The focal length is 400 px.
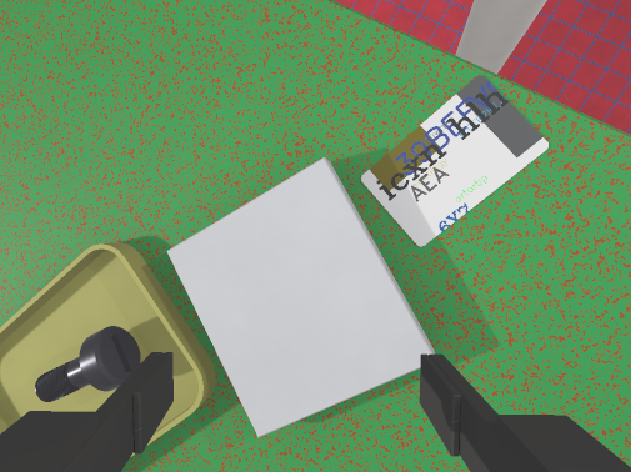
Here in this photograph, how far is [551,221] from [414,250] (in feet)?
0.235

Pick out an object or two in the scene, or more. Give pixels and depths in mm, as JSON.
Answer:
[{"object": "card", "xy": [454, 160], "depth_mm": 229}, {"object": "tray", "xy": [64, 330], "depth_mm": 284}, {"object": "bolt", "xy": [96, 363], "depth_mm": 235}, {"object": "box", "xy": [299, 300], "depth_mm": 229}]

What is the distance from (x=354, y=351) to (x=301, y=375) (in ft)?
0.110

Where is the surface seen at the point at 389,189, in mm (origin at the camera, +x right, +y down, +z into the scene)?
(42, -27, 236)

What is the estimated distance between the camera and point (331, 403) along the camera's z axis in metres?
0.228

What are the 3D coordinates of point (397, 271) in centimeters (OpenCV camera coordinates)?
(4.8, 2.0, 23.8)

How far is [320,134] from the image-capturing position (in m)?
0.244

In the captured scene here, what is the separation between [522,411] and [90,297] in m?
0.281

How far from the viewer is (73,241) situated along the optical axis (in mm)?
283

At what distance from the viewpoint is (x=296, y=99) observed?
24.6 cm

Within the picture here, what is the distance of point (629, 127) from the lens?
89.9 cm

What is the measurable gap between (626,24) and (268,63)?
1005mm

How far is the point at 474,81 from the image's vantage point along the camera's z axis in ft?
0.737

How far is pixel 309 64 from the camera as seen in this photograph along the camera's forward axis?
243 mm

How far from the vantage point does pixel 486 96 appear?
22.4cm
